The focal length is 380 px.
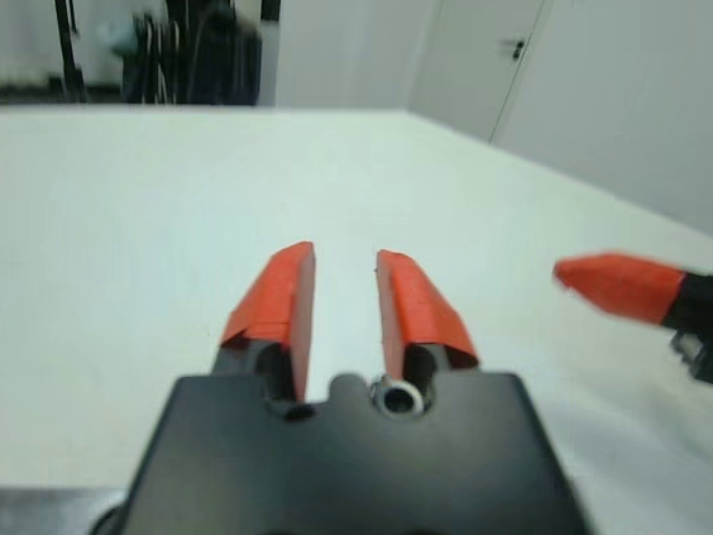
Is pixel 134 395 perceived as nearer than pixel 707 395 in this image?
Yes

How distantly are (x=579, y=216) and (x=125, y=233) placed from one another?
1.709 ft

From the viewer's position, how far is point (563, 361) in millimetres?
255

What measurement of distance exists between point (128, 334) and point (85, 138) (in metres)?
0.32

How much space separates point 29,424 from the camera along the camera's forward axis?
148mm

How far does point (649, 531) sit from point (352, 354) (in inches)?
6.37

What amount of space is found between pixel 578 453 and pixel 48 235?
354 mm

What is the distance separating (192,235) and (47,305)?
108 millimetres

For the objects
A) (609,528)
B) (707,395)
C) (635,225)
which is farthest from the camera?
(635,225)

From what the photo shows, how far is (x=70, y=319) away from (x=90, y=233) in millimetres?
94

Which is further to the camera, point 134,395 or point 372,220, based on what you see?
point 372,220

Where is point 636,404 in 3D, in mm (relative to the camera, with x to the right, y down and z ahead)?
(175, 85, 234)

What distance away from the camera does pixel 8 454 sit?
136 mm

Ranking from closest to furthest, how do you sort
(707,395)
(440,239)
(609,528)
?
(609,528) < (707,395) < (440,239)

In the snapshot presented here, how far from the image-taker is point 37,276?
0.22 m

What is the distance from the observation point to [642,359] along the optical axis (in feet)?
0.90

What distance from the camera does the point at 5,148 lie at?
0.36 metres

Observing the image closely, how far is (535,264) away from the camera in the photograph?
0.37 m

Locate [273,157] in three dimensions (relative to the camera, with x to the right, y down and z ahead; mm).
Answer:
(-101, -134, 471)

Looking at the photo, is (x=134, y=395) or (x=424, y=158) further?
(x=424, y=158)

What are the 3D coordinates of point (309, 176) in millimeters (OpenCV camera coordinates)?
(-54, -104, 441)

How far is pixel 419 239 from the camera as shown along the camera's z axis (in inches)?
14.25

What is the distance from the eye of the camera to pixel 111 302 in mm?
216
